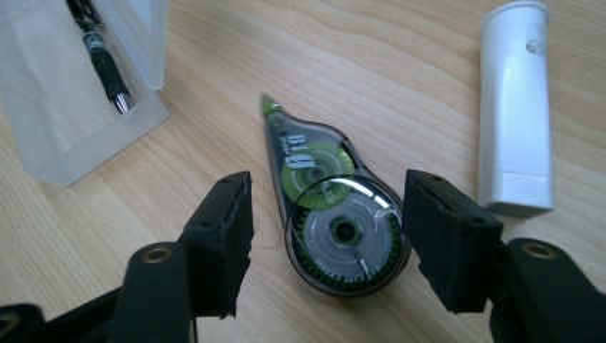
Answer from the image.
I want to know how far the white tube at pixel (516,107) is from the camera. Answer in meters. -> 0.120 m
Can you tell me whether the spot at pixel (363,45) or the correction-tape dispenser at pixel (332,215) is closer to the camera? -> the correction-tape dispenser at pixel (332,215)
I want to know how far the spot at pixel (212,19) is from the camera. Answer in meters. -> 0.195 m
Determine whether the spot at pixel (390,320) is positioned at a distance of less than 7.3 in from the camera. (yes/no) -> yes
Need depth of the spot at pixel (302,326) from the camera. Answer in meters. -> 0.124 m
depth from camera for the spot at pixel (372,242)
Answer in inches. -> 4.4 in
